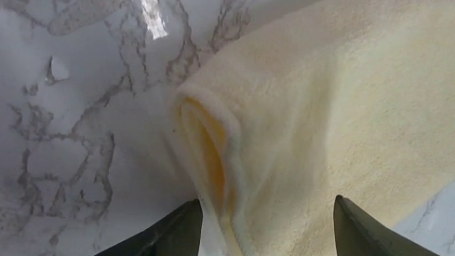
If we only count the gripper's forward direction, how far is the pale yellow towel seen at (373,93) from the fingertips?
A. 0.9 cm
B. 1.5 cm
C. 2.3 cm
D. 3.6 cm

D. 3.6 cm

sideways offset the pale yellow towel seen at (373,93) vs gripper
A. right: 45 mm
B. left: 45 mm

A. right: 45 mm

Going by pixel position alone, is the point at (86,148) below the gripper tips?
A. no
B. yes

A. no

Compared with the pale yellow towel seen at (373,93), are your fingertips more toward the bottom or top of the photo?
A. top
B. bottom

B. bottom

